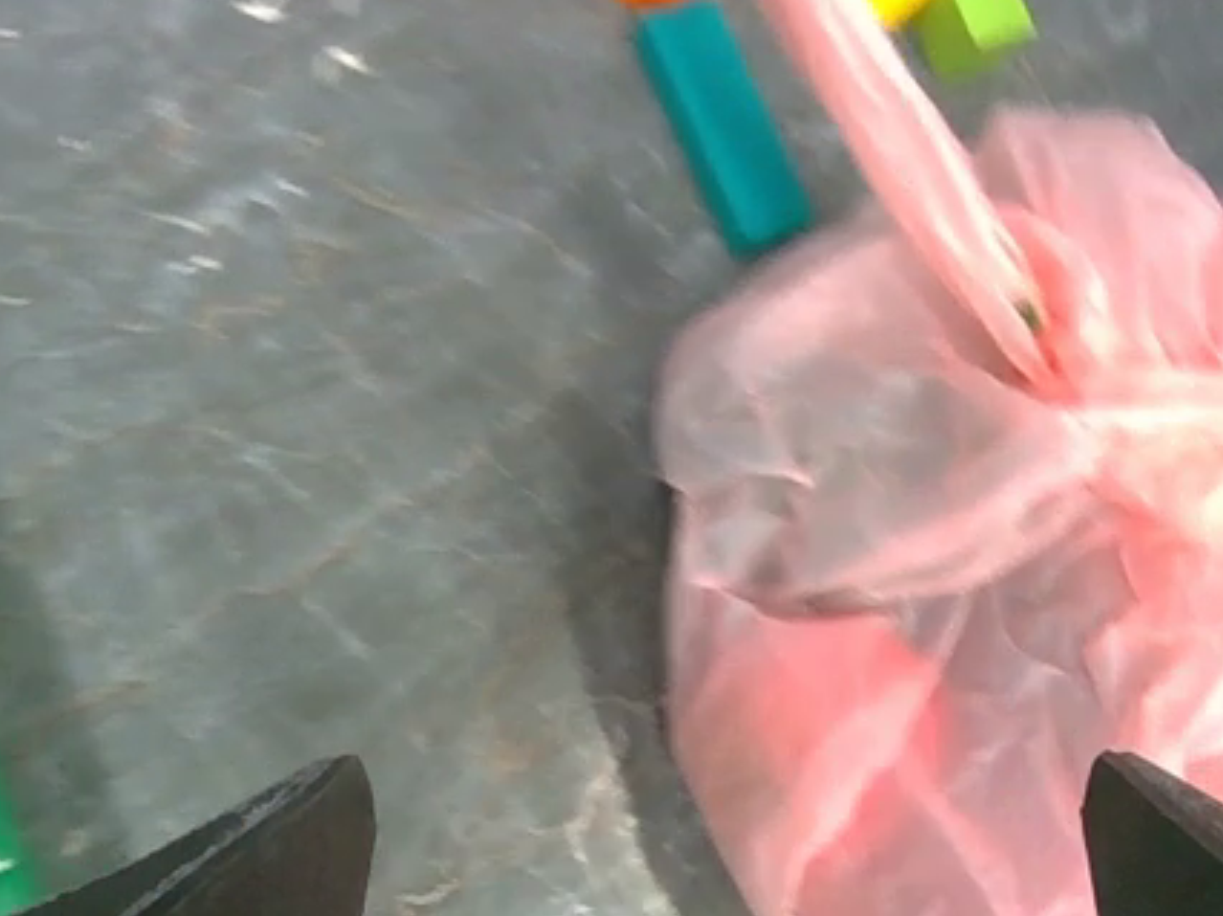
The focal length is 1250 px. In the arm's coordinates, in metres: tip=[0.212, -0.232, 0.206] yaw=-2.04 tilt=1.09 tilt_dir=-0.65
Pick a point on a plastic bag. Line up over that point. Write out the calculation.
Plastic bag: pixel (997, 587)
Where the gripper would land: (489, 824)
Error right in the image ≈ 0.109 m
Error up in the image ≈ 0.057 m
Image right, in the arm's axes = (cos(yaw), sin(yaw)) = (cos(-2.04), sin(-2.04)) = (-0.452, -0.892)
Image up, in the arm's axes = (-sin(yaw), cos(yaw)) = (0.892, -0.452)
Move = error right × image right + error up × image up = 0.109 × (-0.452, -0.892) + 0.057 × (0.892, -0.452) = (0.002, -0.123) m
Goal = tip + move = (0.212, -0.232) + (0.002, -0.123) = (0.214, -0.355) m
Distance to move = √(0.002² + (-0.123)²) = 0.123 m
Lined up before moving (within 0.02 m)? 0.123 ≥ 0.02, so no
